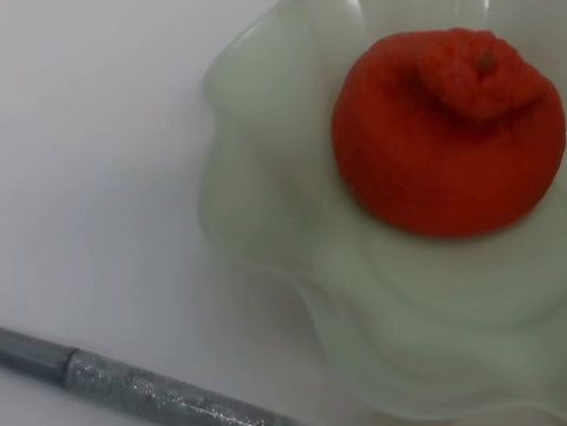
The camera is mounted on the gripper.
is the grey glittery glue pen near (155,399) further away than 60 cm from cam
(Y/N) N.
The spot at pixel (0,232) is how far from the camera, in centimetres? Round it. 28 cm.
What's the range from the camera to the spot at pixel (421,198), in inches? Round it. 10 in.
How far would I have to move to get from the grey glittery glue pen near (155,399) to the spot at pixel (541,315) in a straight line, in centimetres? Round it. 14 cm.
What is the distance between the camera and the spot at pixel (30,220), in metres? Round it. 0.29 m.
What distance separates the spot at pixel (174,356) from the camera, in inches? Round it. 10 in.
